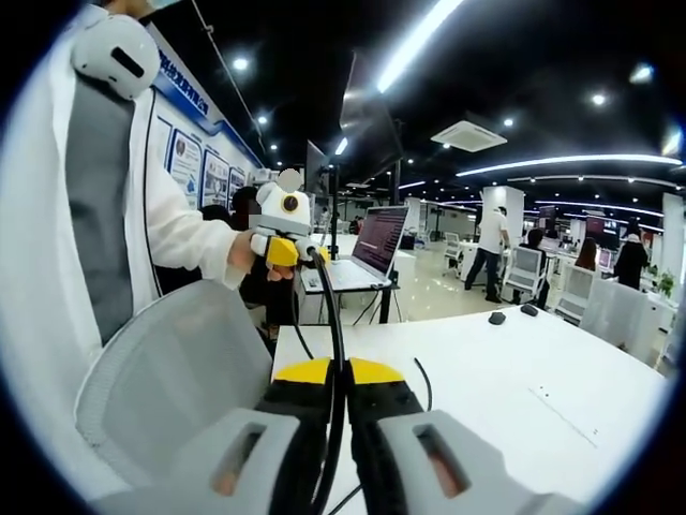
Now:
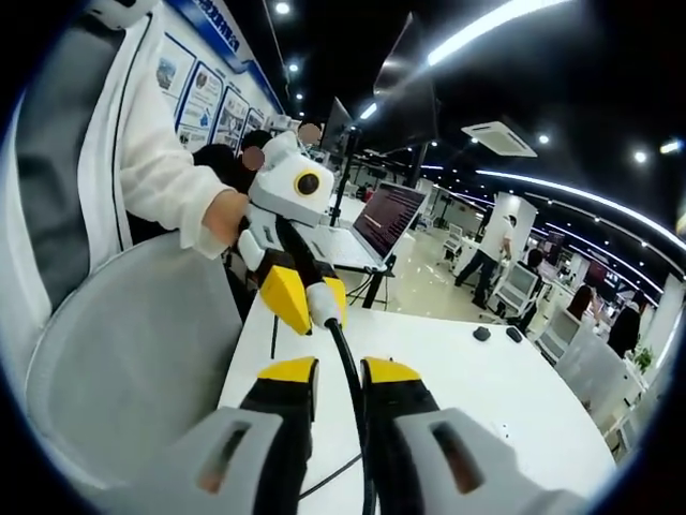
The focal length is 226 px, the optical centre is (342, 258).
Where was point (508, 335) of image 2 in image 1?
[524, 312]
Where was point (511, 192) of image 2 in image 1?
[495, 184]
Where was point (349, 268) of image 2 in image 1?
[358, 290]
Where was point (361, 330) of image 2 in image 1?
[382, 343]
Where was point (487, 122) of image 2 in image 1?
[453, 125]
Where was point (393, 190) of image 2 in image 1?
[380, 212]
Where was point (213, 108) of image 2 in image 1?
[197, 173]
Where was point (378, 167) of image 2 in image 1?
[364, 199]
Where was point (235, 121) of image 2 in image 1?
[219, 183]
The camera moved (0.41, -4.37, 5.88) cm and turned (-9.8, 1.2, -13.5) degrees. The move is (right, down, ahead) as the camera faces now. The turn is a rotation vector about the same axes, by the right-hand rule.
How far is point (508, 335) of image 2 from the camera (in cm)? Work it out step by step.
Same point in image 1: (524, 312)
Lens distortion: too large to triangulate
Depth ≈ 76.9 cm
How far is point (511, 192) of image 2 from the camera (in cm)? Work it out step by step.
Same point in image 1: (495, 184)
Lens distortion: too large to triangulate
Depth ≈ 467.8 cm
